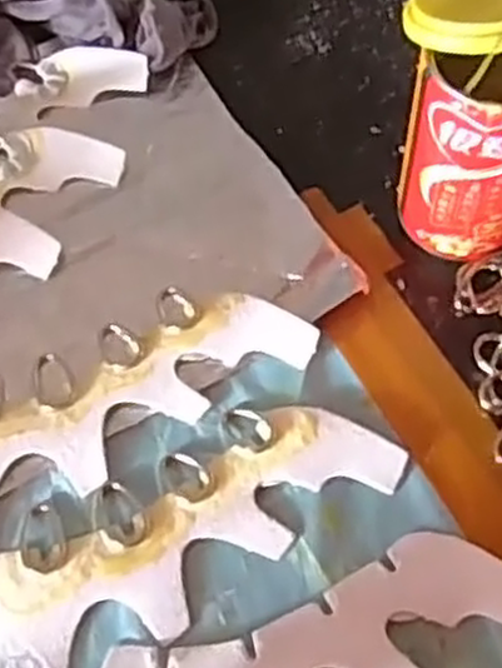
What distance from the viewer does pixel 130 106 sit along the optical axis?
1.712ft

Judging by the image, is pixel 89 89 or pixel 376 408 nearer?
pixel 376 408

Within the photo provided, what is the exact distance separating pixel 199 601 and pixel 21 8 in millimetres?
354

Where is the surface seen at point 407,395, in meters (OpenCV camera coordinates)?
(0.074, 0.029, 0.439)

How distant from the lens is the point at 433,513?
1.356 ft

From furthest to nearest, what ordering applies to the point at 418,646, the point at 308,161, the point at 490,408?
the point at 308,161
the point at 490,408
the point at 418,646

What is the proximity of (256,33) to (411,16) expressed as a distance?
0.172 meters

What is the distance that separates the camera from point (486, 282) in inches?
18.15

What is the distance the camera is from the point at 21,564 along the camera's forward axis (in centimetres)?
41.0

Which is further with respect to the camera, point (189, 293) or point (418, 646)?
point (189, 293)

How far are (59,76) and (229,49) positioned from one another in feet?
0.326

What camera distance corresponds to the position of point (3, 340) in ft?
1.518

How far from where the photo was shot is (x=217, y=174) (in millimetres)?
499

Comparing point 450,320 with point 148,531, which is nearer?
point 148,531

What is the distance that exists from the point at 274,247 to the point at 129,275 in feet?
0.248

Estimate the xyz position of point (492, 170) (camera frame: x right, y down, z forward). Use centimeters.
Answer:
(10.4, -7.0, 39.8)

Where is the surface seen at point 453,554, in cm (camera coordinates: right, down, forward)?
(8.7, 9.5, 40.3)

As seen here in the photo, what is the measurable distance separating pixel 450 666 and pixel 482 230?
0.197m

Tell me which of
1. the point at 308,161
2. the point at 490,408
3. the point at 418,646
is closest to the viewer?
the point at 418,646

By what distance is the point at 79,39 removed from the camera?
0.540m

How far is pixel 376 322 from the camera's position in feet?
1.498

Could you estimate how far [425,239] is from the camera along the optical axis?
1.533 feet

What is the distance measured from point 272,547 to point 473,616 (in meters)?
0.089
